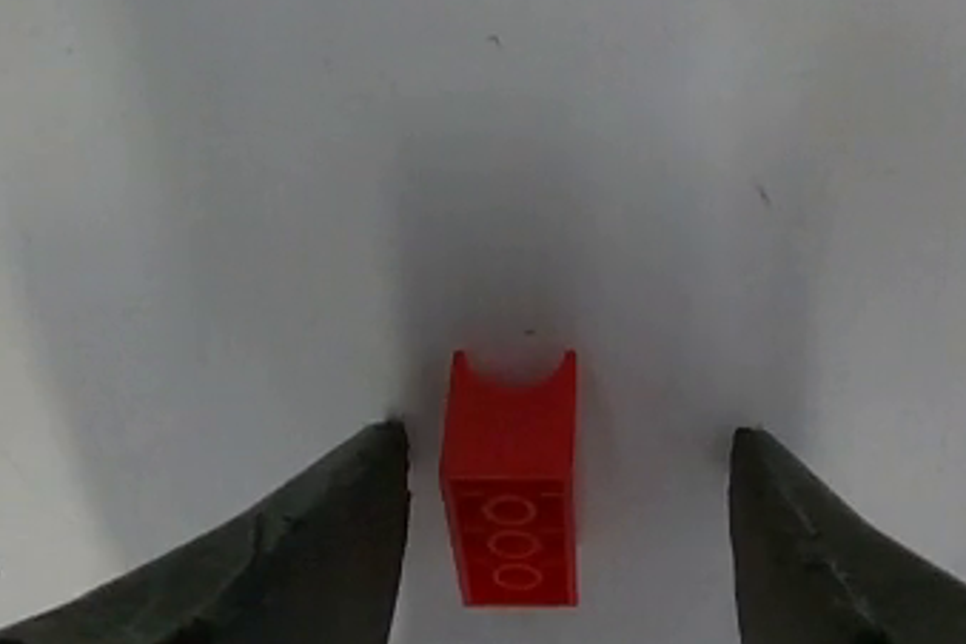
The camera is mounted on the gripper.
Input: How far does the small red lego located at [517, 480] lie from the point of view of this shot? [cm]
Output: 13.1cm
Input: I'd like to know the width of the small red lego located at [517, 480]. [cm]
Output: 1.6cm
